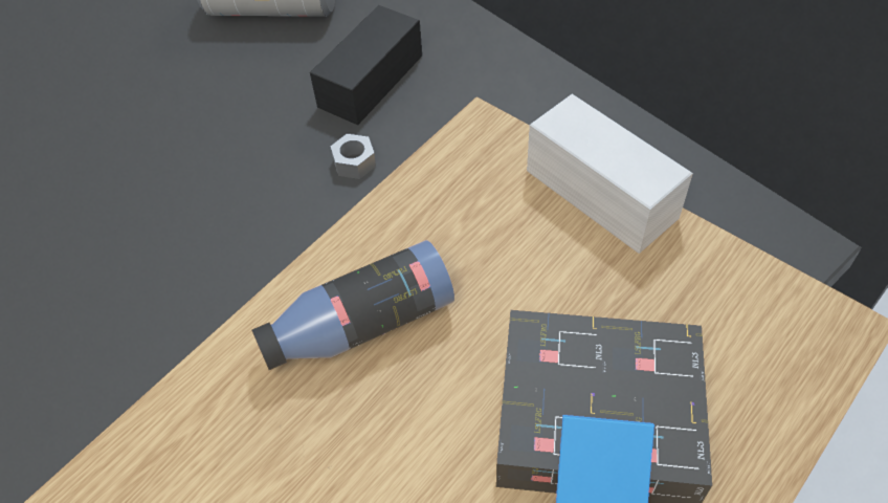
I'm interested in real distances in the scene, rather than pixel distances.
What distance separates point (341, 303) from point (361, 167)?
0.159m
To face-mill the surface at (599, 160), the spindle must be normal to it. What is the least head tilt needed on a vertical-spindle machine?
0 degrees
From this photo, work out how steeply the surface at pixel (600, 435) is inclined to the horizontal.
38 degrees
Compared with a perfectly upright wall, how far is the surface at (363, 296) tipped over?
70 degrees
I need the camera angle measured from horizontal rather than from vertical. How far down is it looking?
54 degrees
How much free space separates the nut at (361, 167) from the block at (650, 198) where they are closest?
0.124m
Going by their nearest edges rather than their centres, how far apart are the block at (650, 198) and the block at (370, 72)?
0.151m
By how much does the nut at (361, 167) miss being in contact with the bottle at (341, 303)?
0.105m
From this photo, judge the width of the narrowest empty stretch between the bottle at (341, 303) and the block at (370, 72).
0.162m
